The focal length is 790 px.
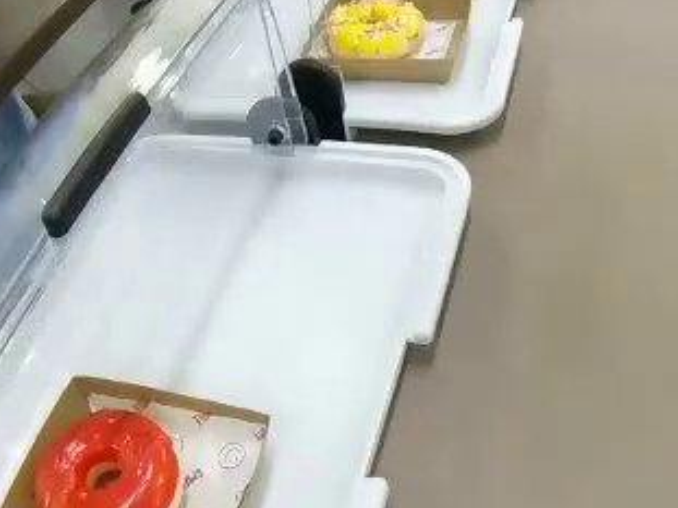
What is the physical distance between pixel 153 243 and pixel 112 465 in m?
0.208

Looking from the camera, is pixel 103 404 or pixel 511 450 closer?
pixel 511 450

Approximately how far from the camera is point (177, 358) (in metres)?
0.521

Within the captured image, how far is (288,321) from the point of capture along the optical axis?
529mm

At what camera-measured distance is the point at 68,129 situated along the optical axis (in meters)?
0.391

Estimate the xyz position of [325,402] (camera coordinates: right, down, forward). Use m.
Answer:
(-0.008, 0.091, 0.481)

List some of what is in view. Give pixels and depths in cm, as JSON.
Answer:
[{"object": "red donut", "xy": [110, 480], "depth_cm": 44.2}]

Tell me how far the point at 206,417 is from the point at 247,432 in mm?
29

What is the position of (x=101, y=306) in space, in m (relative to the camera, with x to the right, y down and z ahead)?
(-0.175, 0.036, 0.564)

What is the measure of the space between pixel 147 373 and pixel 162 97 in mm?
199

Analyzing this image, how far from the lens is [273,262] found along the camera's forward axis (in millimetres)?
570

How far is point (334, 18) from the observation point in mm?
745

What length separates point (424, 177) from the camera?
0.595m

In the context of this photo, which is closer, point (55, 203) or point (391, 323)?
point (55, 203)

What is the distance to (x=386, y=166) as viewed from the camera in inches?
23.81

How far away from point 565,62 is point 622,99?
0.248 ft

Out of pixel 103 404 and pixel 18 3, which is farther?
pixel 18 3

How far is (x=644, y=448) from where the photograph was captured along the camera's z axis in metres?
0.434
